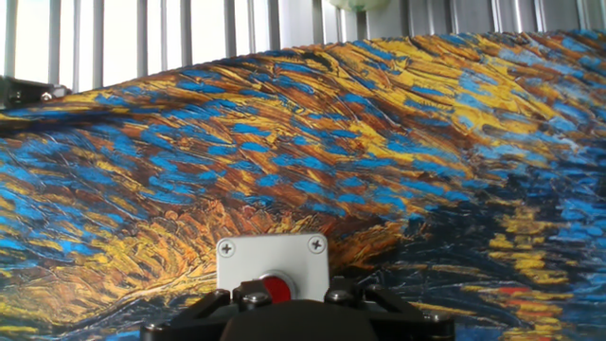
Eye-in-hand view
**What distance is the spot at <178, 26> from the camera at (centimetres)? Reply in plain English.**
The spot at <178, 26> is at a depth of 38.9 cm.

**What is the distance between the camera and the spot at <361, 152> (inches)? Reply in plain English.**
The spot at <361, 152> is at a depth of 14.7 in.

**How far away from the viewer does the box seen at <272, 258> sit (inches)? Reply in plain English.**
From the viewpoint of this photo, the box seen at <272, 258> is 11.0 in away.

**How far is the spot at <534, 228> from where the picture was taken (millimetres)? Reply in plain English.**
Relative to the camera, the spot at <534, 228> sits at a depth of 365 mm.

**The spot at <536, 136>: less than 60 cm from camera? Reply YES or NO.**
YES

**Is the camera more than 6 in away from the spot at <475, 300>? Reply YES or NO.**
YES

